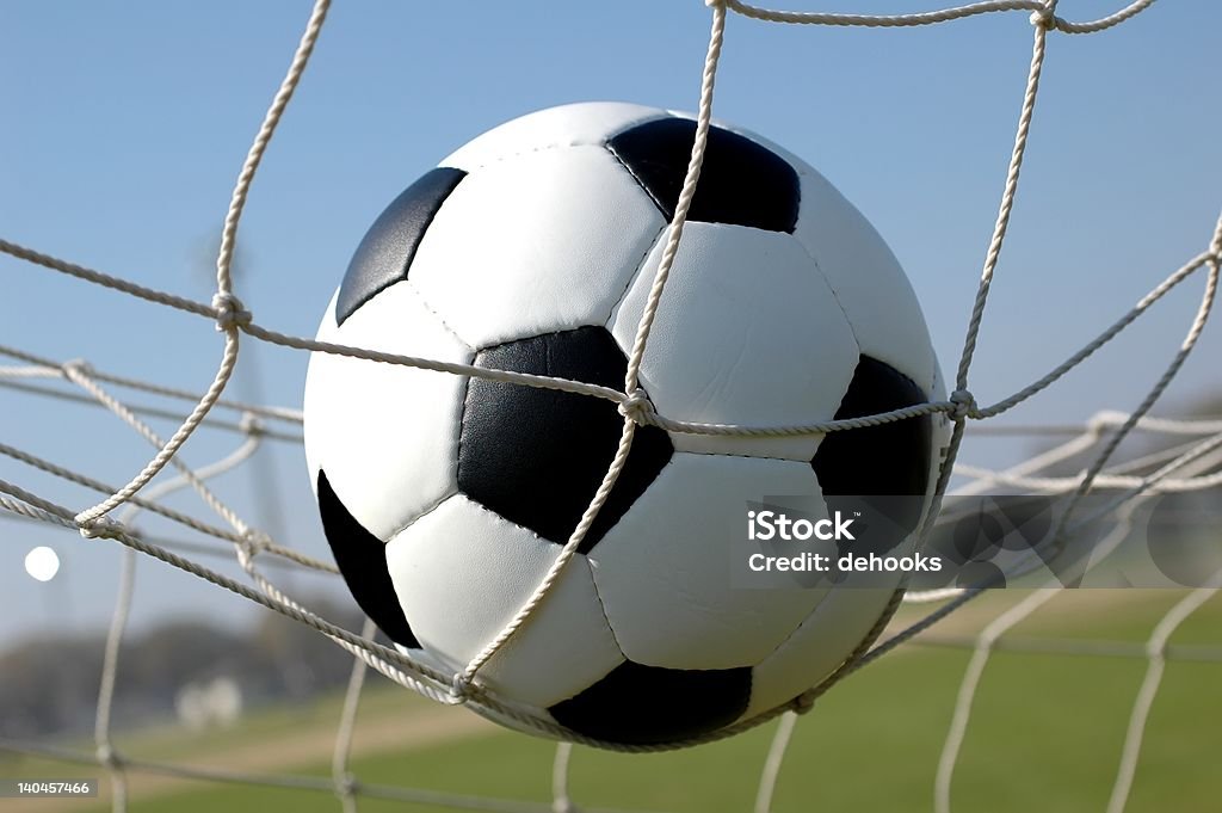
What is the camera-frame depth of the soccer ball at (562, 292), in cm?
168.7
